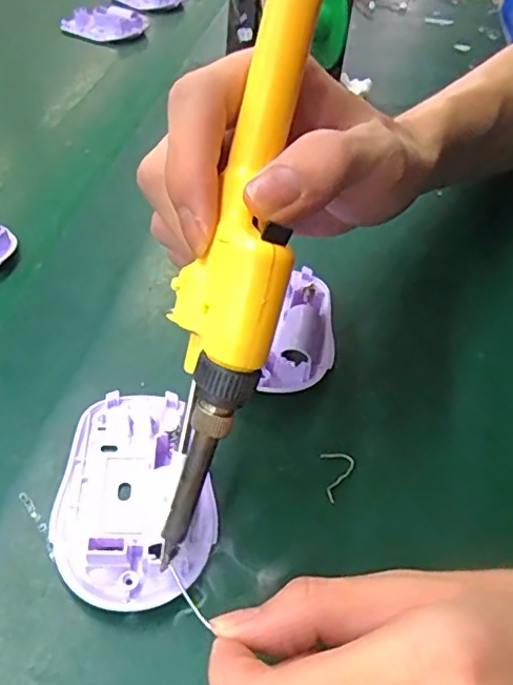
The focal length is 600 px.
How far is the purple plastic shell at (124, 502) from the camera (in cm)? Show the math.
Opposite edges: (135, 394), (135, 612)
Actual span ≈ 8.7 cm
Span in the image = 612 − 394 = 218 px
Depth = focal length × actual span ÷ span in the image = 600 × 8.7 ÷ 218 = 23.9 cm
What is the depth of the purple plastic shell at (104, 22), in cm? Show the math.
Opposite edges: (60, 29), (146, 21)
Actual span ≈ 9.2 cm
Span in the image = √((146 − 60)² + (29 − 21)²) = 86 px
Depth = focal length × actual span ÷ span in the image = 600 × 9.2 ÷ 86 = 64.2 cm
